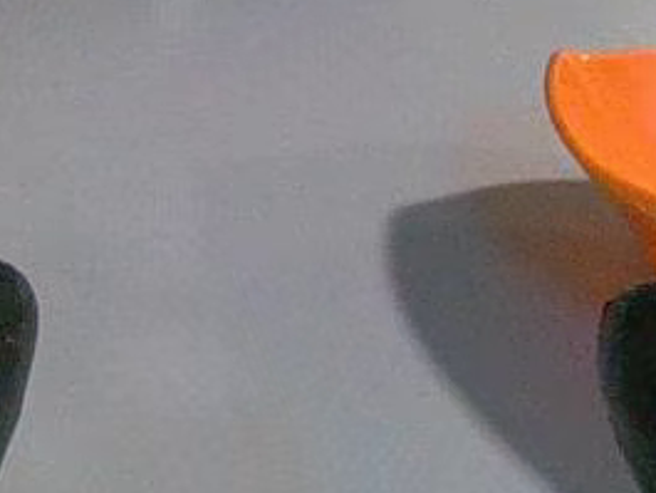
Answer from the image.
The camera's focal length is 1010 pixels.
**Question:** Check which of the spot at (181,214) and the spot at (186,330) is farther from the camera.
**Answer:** spot at (181,214)

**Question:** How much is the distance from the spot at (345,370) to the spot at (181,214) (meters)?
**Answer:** 0.094

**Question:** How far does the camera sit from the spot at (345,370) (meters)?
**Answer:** 0.274

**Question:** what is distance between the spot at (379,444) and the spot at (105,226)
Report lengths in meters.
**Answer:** 0.124

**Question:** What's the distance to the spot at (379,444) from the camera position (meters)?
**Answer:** 0.250

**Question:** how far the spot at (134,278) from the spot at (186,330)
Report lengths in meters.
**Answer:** 0.030

